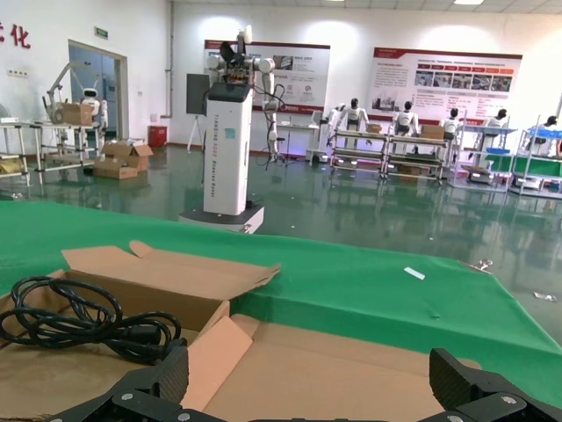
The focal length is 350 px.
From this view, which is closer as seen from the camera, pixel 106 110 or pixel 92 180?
pixel 92 180

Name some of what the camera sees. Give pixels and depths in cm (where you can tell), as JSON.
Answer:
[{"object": "black cord", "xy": [83, 326]}, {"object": "green cloth", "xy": [369, 291], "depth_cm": 58.8}, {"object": "brown box", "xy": [168, 277], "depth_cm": 52.6}]

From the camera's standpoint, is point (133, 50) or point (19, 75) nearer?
point (19, 75)

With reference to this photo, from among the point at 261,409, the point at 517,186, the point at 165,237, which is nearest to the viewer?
the point at 261,409

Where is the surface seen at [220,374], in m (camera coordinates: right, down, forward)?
(-0.063, 0.165, 0.349)

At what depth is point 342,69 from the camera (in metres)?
6.200

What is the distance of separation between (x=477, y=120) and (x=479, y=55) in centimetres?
107.3

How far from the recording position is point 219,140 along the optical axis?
8.273 feet

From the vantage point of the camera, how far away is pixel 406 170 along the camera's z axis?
592.8 cm

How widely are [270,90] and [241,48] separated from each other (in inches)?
14.37

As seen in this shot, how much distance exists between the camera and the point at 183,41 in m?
6.610

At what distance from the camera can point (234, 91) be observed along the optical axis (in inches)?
97.09

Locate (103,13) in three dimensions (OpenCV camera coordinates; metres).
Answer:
(-2.902, -3.219, 5.491)

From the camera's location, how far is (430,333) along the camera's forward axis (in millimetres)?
473

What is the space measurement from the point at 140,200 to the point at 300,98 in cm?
375.7

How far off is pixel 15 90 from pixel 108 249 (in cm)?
536.8

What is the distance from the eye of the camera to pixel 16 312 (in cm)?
37.7

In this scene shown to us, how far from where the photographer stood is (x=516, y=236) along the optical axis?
11.516 ft
